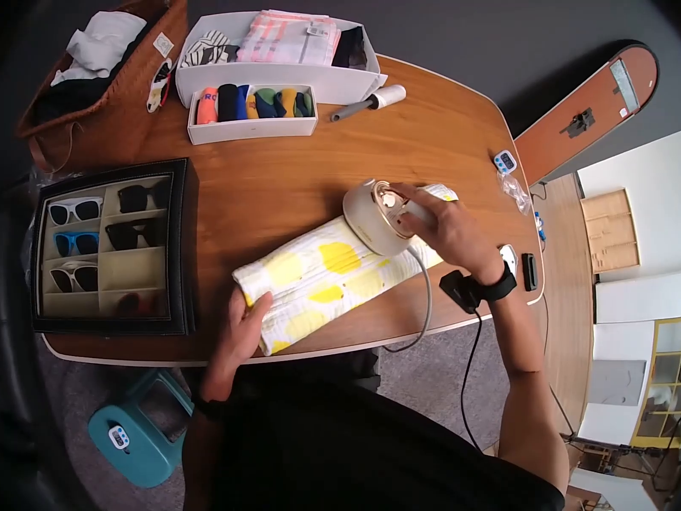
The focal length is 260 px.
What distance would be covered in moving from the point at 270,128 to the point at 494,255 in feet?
1.349

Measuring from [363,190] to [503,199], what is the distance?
503mm

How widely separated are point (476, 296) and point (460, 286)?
0.027m

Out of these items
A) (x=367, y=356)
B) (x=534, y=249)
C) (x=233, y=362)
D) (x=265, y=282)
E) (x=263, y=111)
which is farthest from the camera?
(x=534, y=249)

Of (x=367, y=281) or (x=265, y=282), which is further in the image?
(x=367, y=281)

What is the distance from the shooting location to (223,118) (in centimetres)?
36.6

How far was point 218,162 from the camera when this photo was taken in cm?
40.3

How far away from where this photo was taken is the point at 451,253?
301 mm

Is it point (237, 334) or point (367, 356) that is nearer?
point (237, 334)

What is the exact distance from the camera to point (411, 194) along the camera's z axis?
329mm

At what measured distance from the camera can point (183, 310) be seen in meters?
0.286

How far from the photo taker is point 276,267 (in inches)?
14.14

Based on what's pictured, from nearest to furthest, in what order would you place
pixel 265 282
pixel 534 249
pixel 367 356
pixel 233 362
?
1. pixel 233 362
2. pixel 265 282
3. pixel 367 356
4. pixel 534 249

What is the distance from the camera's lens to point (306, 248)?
0.386m

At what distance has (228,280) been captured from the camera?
1.272ft

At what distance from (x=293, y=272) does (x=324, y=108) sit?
0.360 meters

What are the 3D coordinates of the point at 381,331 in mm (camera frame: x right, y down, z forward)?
(73, 136, 452)

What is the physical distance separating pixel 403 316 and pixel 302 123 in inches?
15.78

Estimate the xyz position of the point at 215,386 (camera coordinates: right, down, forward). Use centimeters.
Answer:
(-16.5, 16.8, 28.2)

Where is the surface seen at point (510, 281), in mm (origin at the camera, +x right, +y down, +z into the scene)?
(217, 32, 283)

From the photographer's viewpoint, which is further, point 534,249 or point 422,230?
point 534,249

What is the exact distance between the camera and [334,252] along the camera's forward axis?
405 millimetres

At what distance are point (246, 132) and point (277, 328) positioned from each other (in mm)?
331
